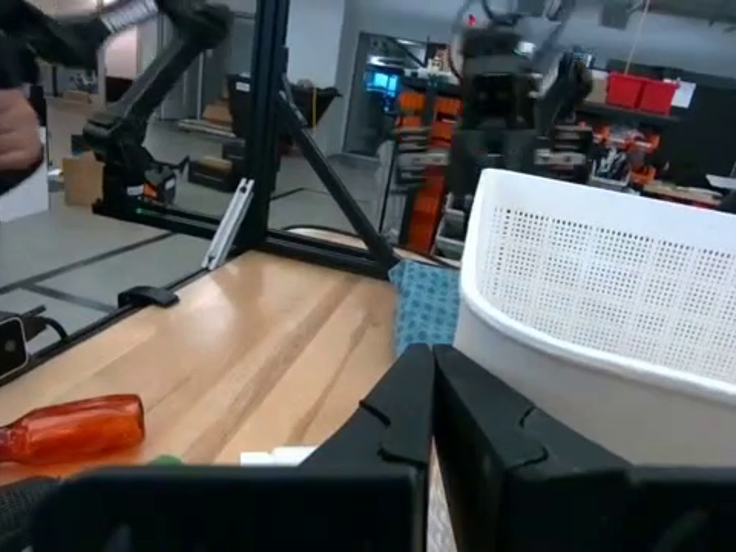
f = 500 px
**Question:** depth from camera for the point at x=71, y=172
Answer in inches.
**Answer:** 138.1in.

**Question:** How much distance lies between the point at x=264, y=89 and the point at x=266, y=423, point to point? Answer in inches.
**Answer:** 19.0in.

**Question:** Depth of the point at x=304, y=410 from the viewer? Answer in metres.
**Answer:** 0.417m.

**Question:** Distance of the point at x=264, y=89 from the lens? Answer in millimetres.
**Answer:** 693mm.

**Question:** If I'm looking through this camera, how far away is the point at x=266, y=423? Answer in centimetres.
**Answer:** 39.3cm.

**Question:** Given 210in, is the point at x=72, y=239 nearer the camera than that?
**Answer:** Yes.

